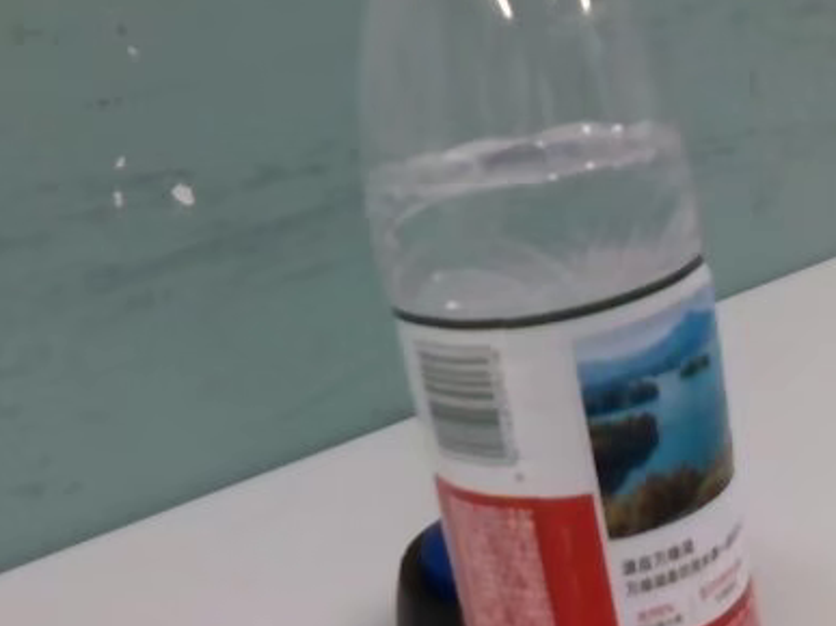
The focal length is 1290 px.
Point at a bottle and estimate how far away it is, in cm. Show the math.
Pixel: (530, 195)
Opposite edges: (397, 330), (703, 259)
Size in the image = √((703 − 397)² + (330 − 259)²) = 314 px
Physical size ≈ 6.0 cm
Depth = focal length × physical size ÷ size in the image = 1290 × 6.0 ÷ 314 = 24.6 cm
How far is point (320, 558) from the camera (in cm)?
46.7
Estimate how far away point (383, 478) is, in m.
0.526
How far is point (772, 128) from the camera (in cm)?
65.1
